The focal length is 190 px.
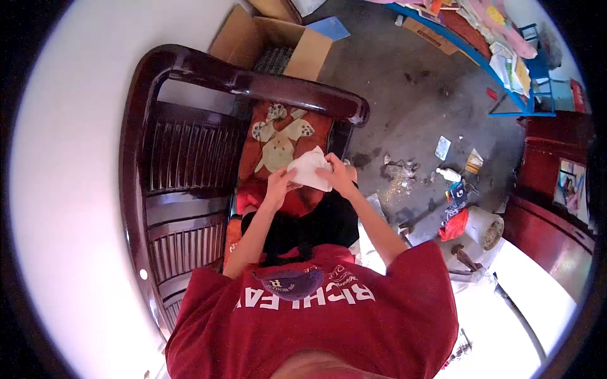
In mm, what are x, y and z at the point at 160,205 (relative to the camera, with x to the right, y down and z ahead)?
(-552, 76, 595)

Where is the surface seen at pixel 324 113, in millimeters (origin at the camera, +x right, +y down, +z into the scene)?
(86, -308, 784)

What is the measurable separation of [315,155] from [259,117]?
0.44 metres

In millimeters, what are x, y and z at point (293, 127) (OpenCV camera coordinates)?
(-44, -251, 806)

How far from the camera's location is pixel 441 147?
42.15 inches

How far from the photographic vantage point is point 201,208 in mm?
779

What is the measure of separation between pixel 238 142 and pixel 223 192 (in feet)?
0.83

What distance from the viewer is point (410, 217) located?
1191 mm

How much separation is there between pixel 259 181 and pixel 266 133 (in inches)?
9.13

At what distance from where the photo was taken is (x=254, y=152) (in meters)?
0.89

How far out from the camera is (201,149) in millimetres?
689

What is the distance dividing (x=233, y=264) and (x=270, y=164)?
578 mm

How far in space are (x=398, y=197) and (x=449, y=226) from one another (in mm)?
513

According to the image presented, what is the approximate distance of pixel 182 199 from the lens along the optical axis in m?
0.68

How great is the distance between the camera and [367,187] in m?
1.22

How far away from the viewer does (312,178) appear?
54.9 centimetres

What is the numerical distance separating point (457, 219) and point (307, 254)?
1305 millimetres

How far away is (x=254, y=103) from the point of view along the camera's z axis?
81.5 centimetres
